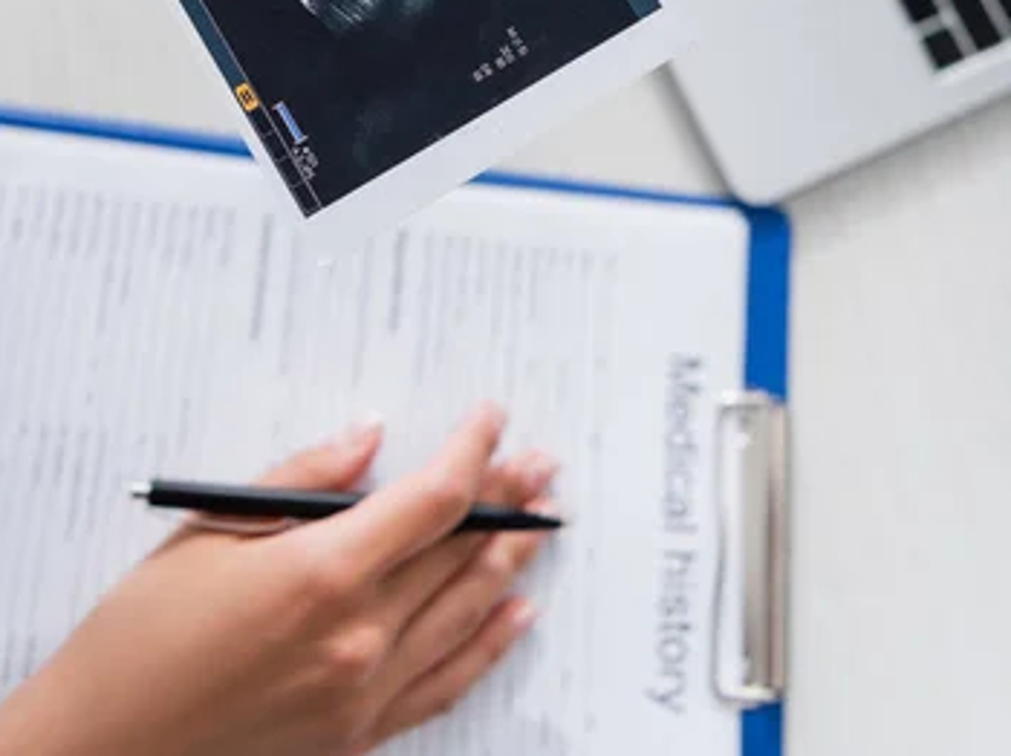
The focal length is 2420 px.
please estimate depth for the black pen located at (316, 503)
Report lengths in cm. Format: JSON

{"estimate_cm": 73.4}

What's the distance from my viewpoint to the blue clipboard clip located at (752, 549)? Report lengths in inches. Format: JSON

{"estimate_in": 30.0}

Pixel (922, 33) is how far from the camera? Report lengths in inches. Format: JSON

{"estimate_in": 30.9}

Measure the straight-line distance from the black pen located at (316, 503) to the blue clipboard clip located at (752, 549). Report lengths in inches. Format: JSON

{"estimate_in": 5.5}

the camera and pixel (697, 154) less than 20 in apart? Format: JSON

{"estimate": false}

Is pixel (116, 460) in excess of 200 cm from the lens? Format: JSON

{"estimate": false}

